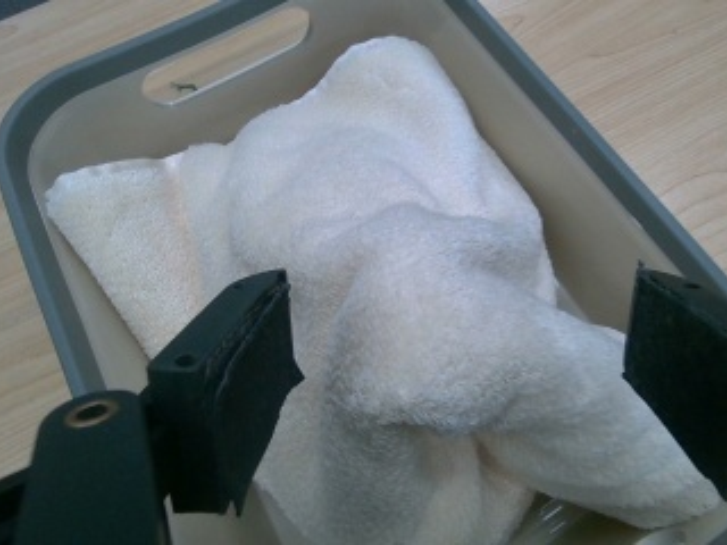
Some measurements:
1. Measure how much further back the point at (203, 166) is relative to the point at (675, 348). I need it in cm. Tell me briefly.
13.5 cm, approximately.
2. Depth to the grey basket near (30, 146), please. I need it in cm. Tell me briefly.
About 20.2 cm.
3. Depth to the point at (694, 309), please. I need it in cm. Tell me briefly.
Approximately 7.4 cm.
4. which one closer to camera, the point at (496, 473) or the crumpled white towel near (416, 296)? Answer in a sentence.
That's the crumpled white towel near (416, 296).
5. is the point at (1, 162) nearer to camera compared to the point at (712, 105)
Yes
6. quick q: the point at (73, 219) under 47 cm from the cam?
Yes
